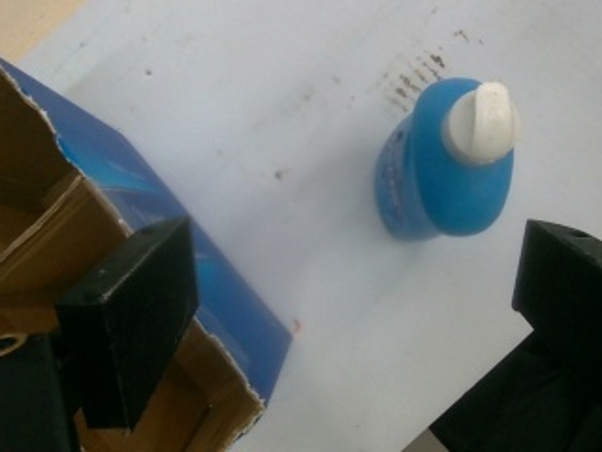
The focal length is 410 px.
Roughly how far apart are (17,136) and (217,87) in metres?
0.16

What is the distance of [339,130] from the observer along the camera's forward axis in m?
0.37

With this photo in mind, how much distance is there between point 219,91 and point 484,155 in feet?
0.88

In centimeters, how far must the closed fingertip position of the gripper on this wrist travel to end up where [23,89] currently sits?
21.3

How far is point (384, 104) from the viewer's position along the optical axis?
36.9 centimetres

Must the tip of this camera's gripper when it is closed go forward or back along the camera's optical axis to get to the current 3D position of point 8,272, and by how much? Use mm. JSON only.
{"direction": "forward", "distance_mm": 115}

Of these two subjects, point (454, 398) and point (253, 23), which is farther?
point (253, 23)

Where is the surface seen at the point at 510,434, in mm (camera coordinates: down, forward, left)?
(231, 442, -234)

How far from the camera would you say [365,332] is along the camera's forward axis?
36.0 cm

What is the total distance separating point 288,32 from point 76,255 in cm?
26.2

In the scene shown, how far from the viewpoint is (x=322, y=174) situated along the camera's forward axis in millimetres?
368

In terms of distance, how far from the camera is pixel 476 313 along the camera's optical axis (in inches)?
14.04

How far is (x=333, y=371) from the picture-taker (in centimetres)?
36.0

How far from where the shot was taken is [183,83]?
378 millimetres

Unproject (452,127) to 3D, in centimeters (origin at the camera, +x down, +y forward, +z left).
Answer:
(-4.5, 18.1, -6.8)

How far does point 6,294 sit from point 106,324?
9.05 inches

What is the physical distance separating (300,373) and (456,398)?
0.459ft

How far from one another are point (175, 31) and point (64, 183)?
17.2cm

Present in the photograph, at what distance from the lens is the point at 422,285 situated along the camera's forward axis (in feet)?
1.18

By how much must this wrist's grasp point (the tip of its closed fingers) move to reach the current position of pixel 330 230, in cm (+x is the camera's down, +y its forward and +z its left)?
(-0.2, 25.4, -1.2)

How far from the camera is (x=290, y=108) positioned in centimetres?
37.3

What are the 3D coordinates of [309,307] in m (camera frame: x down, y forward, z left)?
(0.073, 0.363, -0.008)

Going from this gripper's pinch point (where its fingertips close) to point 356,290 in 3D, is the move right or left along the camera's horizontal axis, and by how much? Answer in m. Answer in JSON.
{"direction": "right", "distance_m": 0.035}
